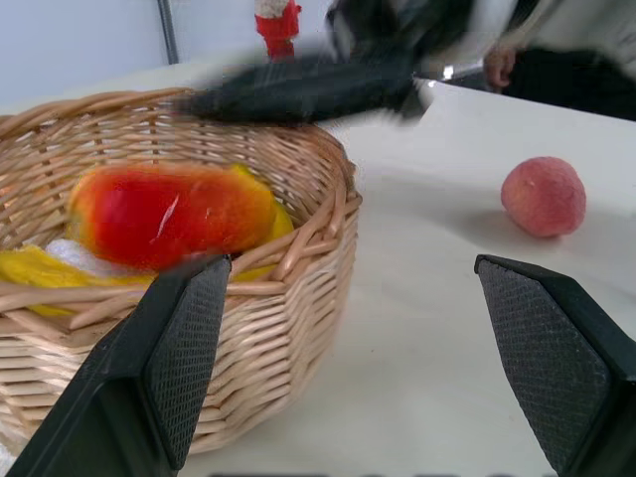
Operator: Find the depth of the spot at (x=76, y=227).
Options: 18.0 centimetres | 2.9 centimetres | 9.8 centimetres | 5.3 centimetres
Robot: 18.0 centimetres
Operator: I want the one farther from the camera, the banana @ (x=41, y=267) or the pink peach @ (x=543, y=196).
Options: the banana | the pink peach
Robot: the pink peach
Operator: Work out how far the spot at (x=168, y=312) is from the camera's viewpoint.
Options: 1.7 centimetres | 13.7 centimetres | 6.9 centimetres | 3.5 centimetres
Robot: 6.9 centimetres
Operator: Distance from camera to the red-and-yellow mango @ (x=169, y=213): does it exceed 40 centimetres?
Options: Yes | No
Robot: No
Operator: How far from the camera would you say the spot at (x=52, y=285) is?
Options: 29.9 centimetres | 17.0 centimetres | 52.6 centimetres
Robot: 17.0 centimetres
